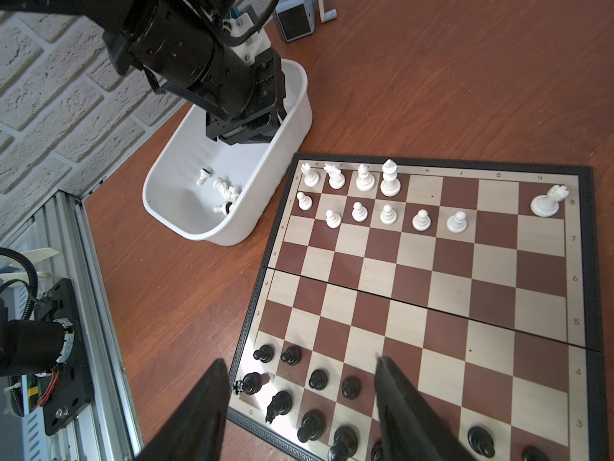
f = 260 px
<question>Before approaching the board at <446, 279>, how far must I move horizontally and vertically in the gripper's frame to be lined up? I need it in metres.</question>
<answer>Right 0.134 metres, then down 0.059 metres.</answer>
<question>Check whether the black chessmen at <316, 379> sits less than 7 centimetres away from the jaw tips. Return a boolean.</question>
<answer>False</answer>
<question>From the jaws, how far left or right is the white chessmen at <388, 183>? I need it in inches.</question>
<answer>Right 3.7 inches.</answer>
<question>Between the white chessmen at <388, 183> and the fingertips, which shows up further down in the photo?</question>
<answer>The fingertips.</answer>
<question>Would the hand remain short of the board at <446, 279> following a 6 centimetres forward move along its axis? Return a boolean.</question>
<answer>True</answer>
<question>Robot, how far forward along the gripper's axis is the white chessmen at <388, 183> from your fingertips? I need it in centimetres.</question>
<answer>19.6 centimetres.</answer>
